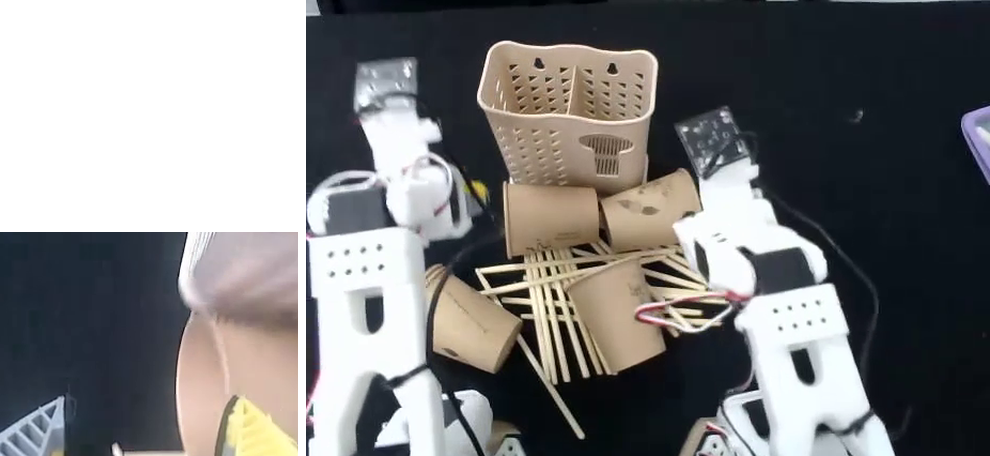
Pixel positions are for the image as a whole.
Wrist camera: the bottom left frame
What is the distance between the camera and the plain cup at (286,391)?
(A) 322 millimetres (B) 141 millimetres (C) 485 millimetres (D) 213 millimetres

(D)

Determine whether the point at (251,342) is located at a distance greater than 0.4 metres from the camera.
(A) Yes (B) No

(B)

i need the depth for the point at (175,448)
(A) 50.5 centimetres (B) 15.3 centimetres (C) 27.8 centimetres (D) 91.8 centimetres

(C)

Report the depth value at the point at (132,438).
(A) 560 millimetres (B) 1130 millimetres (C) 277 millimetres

(C)

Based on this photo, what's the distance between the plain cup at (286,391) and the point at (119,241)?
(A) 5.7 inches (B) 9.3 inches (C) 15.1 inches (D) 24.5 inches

(A)

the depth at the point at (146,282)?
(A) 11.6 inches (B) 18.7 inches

(A)

